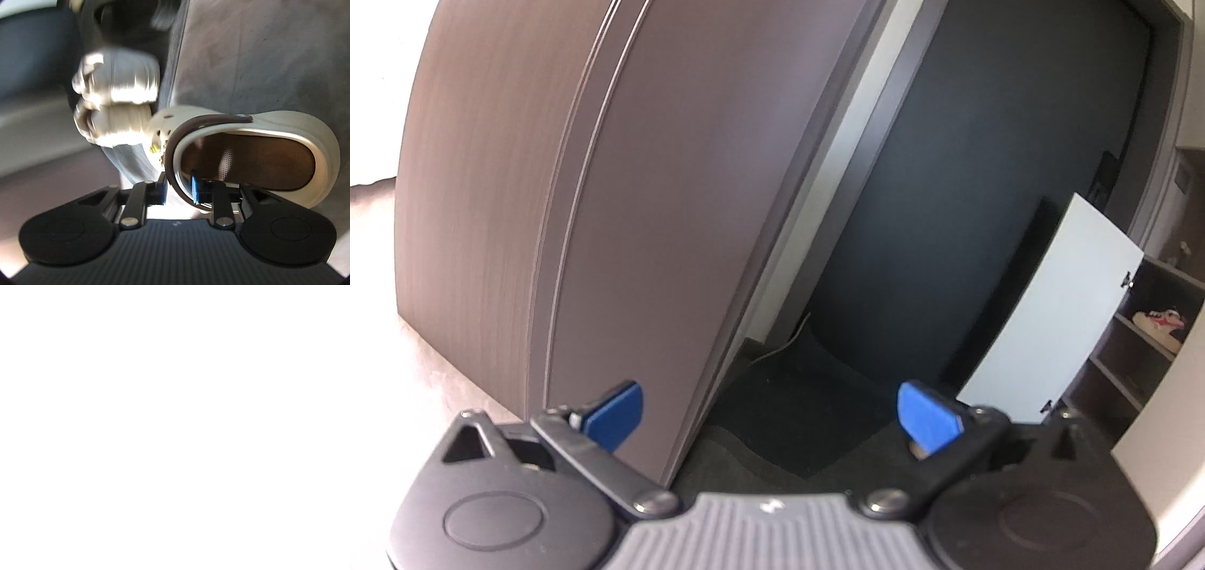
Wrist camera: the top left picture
[INFO] range to the surface at (85, 236): 4.6 cm
[INFO] the surface at (168, 172) z distance from camera: 12.9 cm
[INFO] the surface at (257, 207) vs the surface at (286, 238) closest: the surface at (286, 238)
[INFO] the surface at (297, 257) z-depth: 3.4 cm
[INFO] camera range to the surface at (111, 190): 8.8 cm
[INFO] distance from camera to the surface at (255, 217): 5.8 cm
[INFO] the surface at (111, 190) / the surface at (85, 236) distance: 4.3 cm
